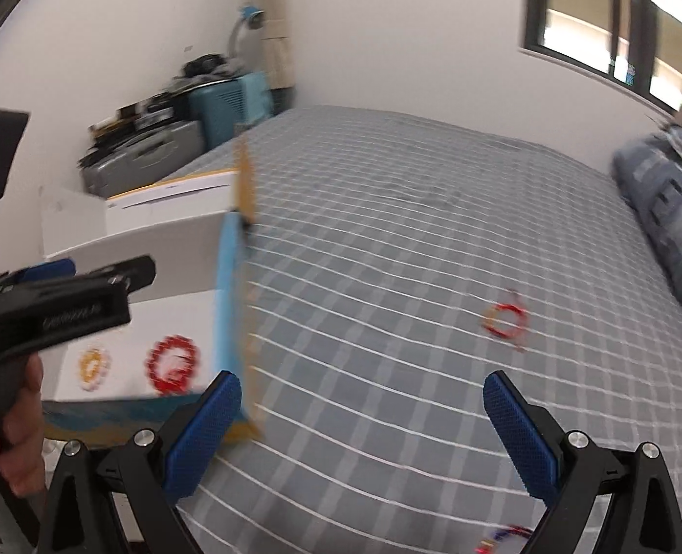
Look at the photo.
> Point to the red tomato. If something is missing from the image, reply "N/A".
N/A
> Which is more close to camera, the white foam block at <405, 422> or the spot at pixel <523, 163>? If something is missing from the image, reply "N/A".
N/A
> Which one is farther, camera-wise: the spot at pixel <350, 508> or the spot at pixel <275, 433>?
the spot at pixel <275, 433>
> Which is nearest the camera out of the spot at pixel <576, 241> and the spot at pixel <353, 44>?
the spot at pixel <576, 241>
